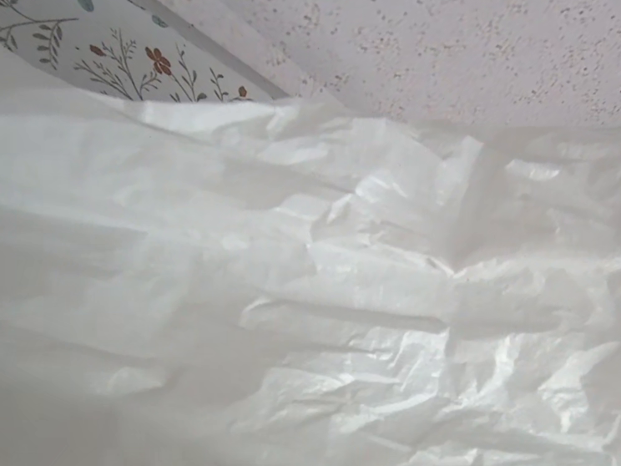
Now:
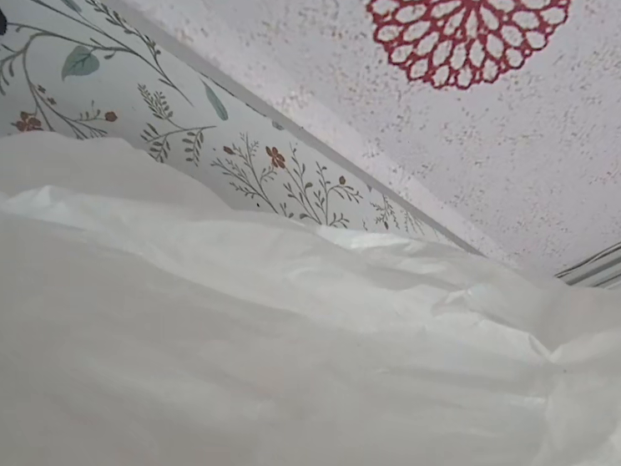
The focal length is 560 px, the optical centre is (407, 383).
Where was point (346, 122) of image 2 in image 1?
[244, 20]
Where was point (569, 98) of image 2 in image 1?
[494, 4]
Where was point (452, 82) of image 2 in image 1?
out of view
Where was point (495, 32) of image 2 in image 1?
out of view
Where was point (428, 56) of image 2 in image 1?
out of view
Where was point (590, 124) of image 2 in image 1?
[516, 36]
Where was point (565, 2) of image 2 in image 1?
out of view
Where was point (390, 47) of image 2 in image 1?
out of view
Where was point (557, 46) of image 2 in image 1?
out of view
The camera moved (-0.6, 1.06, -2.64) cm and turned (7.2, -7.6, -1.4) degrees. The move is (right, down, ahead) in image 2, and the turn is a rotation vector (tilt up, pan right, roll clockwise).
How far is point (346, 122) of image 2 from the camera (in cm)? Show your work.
In image 1: (244, 20)
Lens distortion: small, but non-square pixels can throw off triangulation
Depth by eye ≈ 52.8 cm
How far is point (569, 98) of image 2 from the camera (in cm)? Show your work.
In image 1: (494, 4)
Lens distortion: small, but non-square pixels can throw off triangulation
Depth by eye ≈ 54.0 cm
